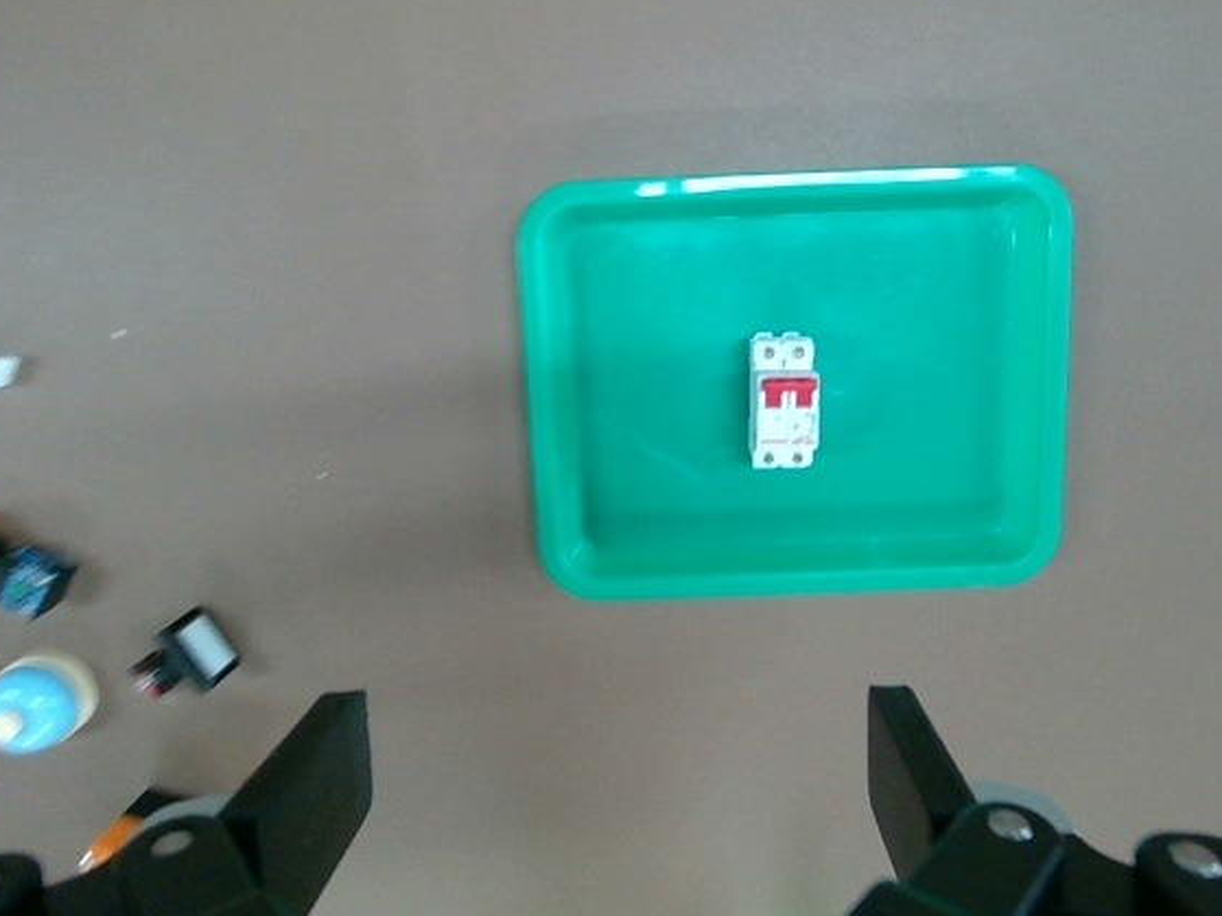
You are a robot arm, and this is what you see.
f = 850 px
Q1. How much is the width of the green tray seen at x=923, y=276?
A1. Maybe 13.1 inches.

